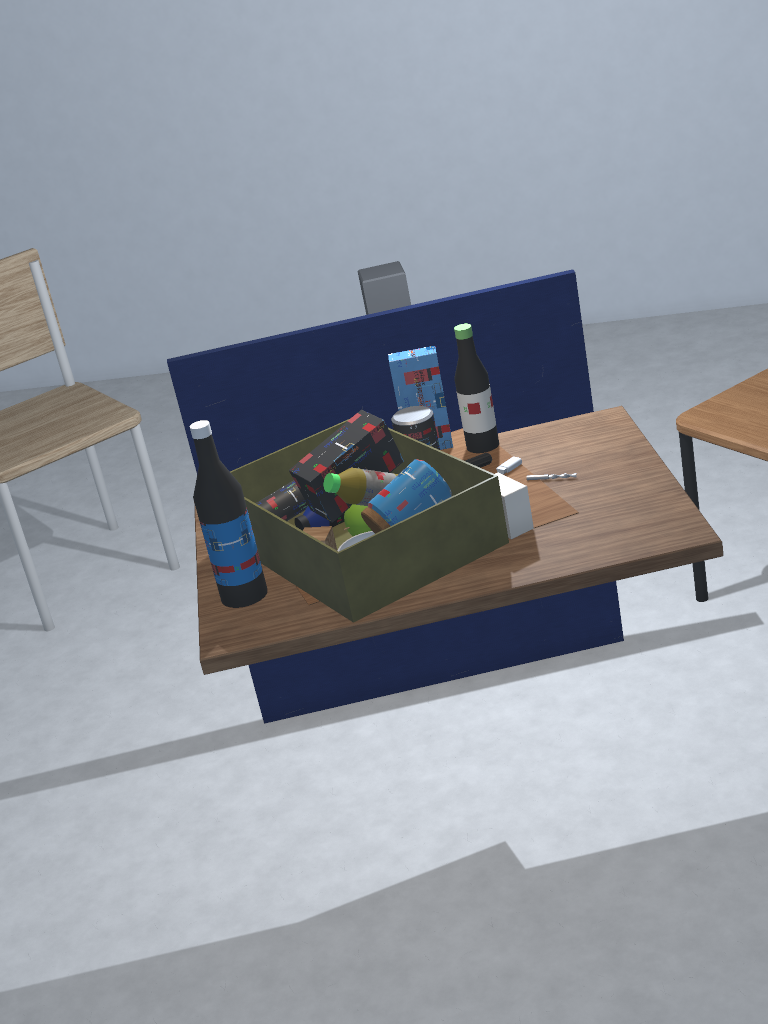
**Question:** How far is the box seen at (421, 387) from the plug seen at (509, 465)?
**Answer:** 0.7 feet.

**Question:** How far from the camera would you say point (686, 21) is?
**Answer:** 15.1 feet.

**Question:** Report the depth value at the bottle seen at (474, 395).
**Answer:** 8.6 feet.

**Question:** what is distance of the box seen at (421, 387) to the camera
**Answer:** 8.8 feet.

**Question:** Could you check which is nearer to the camera, point (313, 956) or point (312, 559)?
**Answer:** Point (312, 559).

